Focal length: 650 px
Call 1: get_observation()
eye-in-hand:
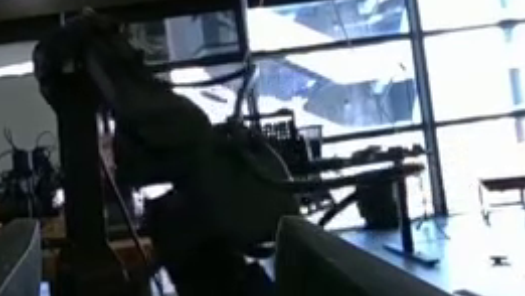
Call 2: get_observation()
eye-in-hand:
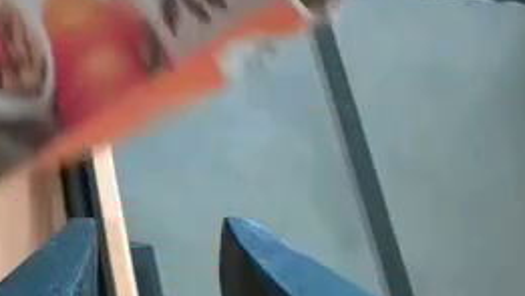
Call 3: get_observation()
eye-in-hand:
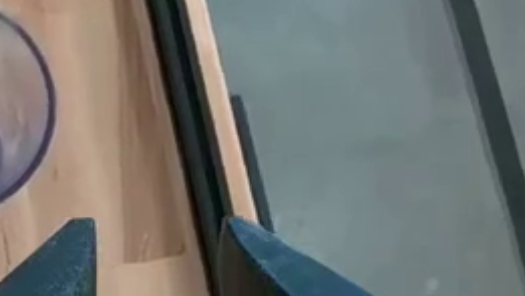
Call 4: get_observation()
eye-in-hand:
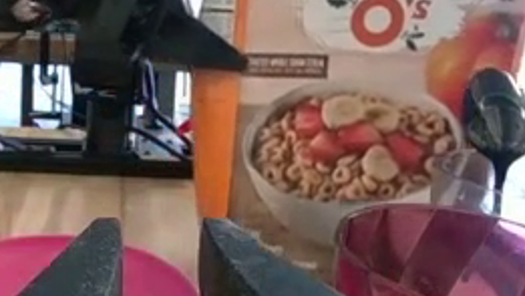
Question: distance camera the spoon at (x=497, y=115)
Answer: Around 43cm

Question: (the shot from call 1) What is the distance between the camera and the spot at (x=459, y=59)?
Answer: Around 513cm

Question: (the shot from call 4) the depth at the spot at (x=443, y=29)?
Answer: Around 50cm

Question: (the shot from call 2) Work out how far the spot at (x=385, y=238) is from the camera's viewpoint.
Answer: Around 177cm

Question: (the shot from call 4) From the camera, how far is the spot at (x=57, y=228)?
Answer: Around 58cm

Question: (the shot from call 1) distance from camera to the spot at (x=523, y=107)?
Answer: Around 519cm

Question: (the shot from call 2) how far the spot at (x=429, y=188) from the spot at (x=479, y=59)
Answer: Around 59cm

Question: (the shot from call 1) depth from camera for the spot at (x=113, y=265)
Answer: Around 72cm

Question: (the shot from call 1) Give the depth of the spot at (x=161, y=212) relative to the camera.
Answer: Around 43cm

